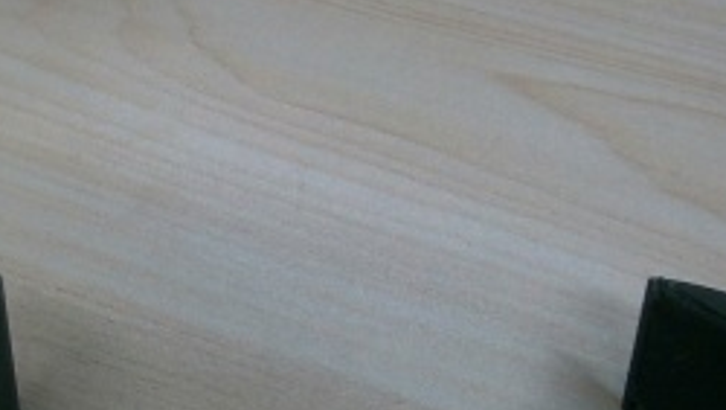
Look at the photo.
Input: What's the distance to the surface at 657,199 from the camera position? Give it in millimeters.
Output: The surface at 657,199 sits about 124 millimeters away.
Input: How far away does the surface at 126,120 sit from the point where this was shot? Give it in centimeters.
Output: 11.9 centimeters, roughly.
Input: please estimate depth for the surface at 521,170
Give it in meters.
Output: 0.124 meters.
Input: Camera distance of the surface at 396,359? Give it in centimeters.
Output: About 10.1 centimeters.
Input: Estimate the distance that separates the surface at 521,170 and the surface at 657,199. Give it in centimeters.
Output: Best guess: 2.5 centimeters.
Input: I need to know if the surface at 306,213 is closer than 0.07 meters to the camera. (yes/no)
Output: no
